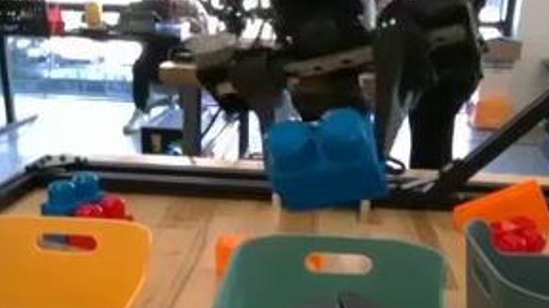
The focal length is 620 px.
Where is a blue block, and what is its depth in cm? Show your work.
Position in the image: (75, 191)
Edges: (43, 204), (99, 187)
Size in the image = sqrt((99 - 43)**2 + (204 - 187)**2) = 59 px
Physical size ~ 5.8 cm
Depth = focal length * physical size / size in the image = 620 * 5.8 / 59 = 60.9 cm
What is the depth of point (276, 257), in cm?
44.6
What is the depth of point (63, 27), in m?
3.60
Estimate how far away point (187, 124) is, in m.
2.16
